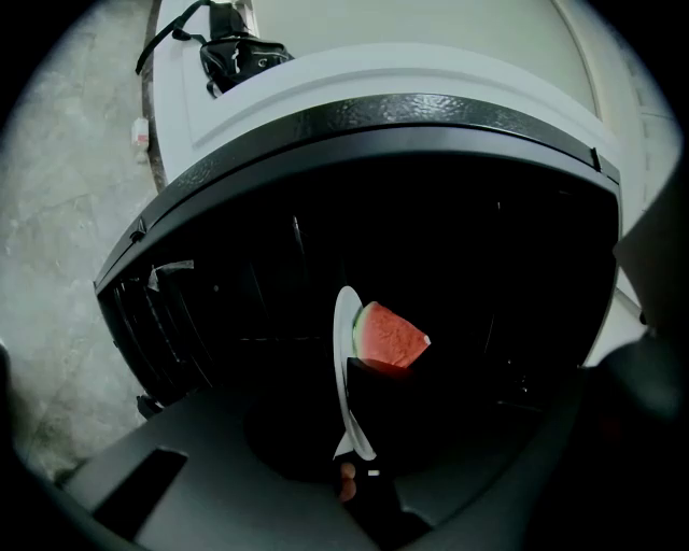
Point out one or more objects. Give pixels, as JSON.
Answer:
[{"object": "plate", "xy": [340, 372]}, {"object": "wedge", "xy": [391, 336]}]

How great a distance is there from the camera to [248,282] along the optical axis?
0.38 meters
